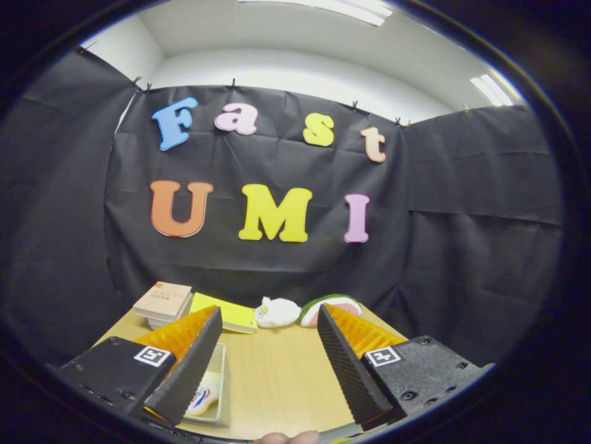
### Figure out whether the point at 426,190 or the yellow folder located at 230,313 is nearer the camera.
the yellow folder located at 230,313

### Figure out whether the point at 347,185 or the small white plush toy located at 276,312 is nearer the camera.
the small white plush toy located at 276,312

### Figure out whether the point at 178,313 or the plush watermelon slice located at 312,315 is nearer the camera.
the point at 178,313

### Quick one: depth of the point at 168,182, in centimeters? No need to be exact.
79 cm

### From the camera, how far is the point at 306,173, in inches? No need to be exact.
40 in

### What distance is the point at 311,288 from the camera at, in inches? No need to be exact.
39 in

